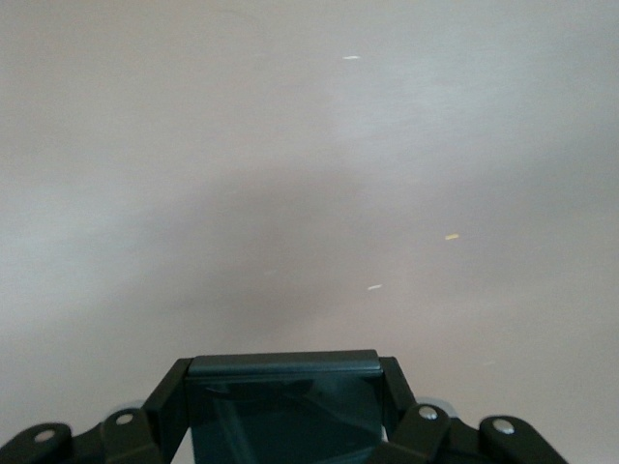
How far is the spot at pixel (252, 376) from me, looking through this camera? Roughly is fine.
around 13 cm

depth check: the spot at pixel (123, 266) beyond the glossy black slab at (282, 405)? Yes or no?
yes

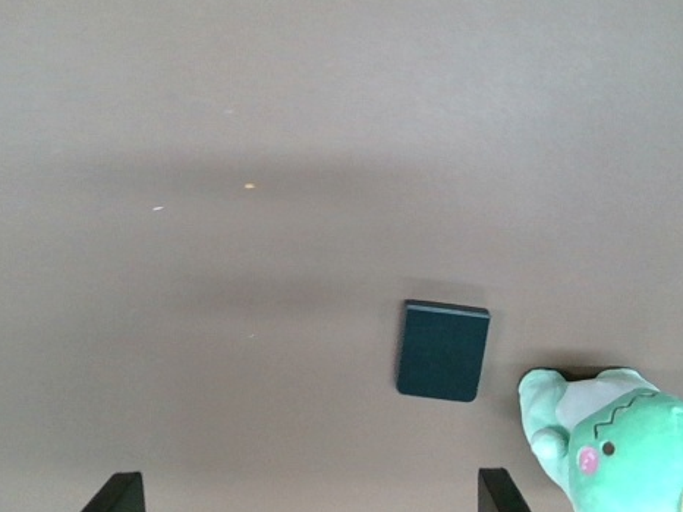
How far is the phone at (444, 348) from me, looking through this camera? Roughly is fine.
around 48 cm

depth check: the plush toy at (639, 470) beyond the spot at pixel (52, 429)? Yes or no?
no

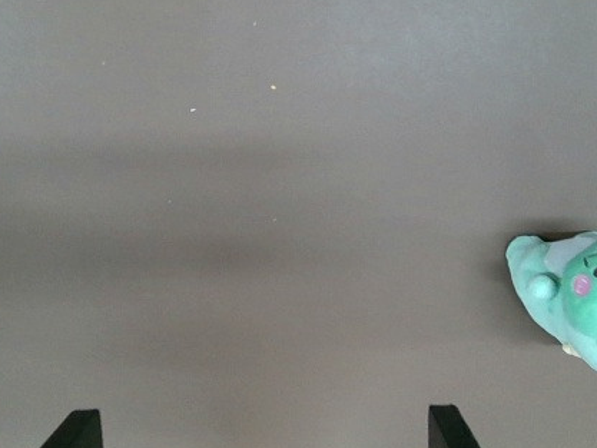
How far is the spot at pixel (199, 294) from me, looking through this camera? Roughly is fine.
around 60 cm

